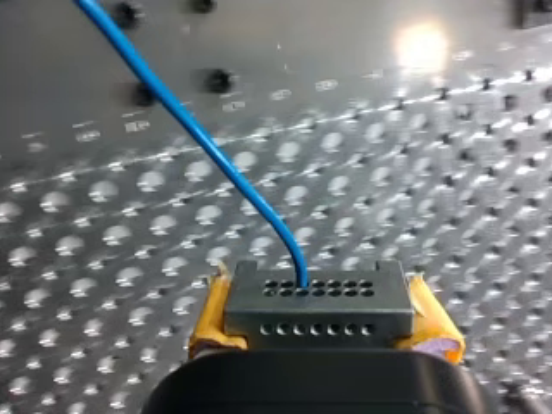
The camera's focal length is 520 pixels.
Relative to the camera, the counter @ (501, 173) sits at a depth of 23.9 centimeters.
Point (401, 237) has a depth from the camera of 24.4 centimeters.
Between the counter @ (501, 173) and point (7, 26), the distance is 21.6 centimeters.
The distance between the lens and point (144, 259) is 23.5 centimeters.
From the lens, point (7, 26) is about 20.6 centimeters away.
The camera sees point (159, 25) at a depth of 21.0 centimeters.
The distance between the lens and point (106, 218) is 22.9 centimeters.
